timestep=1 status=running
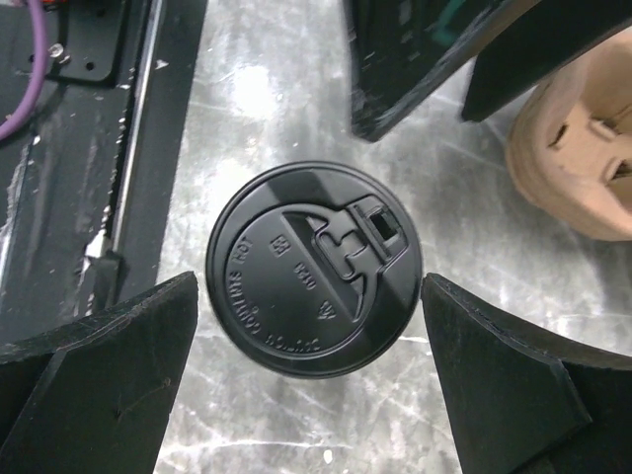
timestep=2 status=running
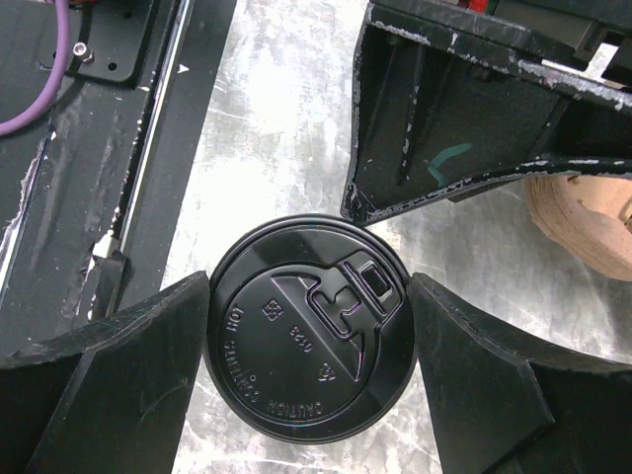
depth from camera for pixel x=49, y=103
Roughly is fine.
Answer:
That's 26 centimetres.
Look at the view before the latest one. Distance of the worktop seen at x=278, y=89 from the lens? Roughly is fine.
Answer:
28 centimetres, roughly.
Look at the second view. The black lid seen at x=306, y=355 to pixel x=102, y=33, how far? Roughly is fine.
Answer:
approx 28 centimetres
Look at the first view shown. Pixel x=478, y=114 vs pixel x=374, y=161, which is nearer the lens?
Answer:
Pixel x=478, y=114 is closest.
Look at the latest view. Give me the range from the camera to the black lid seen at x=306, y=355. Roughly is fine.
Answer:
About 14 centimetres from the camera.
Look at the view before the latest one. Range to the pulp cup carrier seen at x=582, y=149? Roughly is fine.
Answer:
It's 25 centimetres away.
